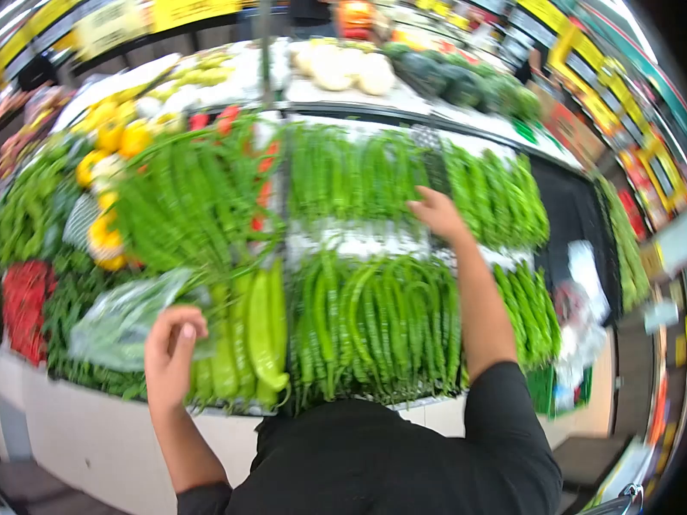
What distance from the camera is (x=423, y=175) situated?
2.297 feet

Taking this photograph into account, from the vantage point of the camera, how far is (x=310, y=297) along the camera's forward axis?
0.48m

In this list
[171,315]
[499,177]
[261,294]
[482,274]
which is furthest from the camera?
[499,177]

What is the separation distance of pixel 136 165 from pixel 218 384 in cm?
48.7

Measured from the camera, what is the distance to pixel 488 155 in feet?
2.11

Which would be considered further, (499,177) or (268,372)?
(499,177)

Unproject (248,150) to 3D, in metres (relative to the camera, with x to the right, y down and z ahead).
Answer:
(-0.209, -0.243, 0.533)

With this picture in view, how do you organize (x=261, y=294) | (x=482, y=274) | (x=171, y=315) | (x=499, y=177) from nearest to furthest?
(x=171, y=315) < (x=482, y=274) < (x=261, y=294) < (x=499, y=177)

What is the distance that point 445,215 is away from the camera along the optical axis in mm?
468

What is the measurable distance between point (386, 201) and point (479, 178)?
0.26m

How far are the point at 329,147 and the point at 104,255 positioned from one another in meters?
0.60

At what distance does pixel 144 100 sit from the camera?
564 millimetres

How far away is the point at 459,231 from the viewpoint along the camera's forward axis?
43.8cm

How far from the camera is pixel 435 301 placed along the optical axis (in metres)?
0.53

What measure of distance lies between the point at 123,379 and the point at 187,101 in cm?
78.8

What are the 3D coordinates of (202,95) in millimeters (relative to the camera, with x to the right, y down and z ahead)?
(-434, -529, 640)

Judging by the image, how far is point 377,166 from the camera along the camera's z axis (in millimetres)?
672

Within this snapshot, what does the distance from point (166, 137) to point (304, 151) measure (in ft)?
1.12

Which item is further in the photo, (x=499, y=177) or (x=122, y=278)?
(x=499, y=177)

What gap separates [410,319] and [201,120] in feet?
2.36

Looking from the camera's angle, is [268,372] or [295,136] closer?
[268,372]

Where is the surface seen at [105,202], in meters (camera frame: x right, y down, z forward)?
(-0.552, -0.138, 0.422)

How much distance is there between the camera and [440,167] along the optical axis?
2.183 ft
